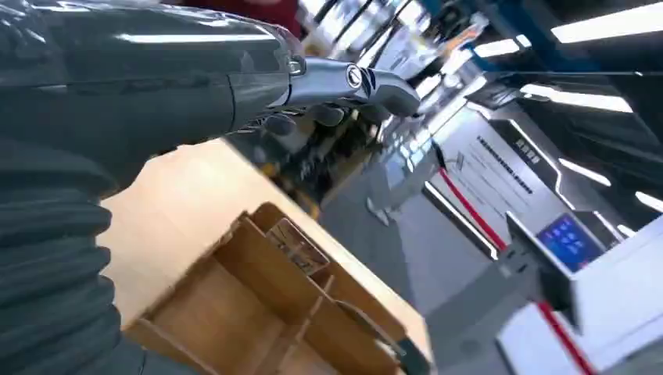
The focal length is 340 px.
* **can see the box:** Y
* **camera depth of the surface at (220, 260) (mm):** 303
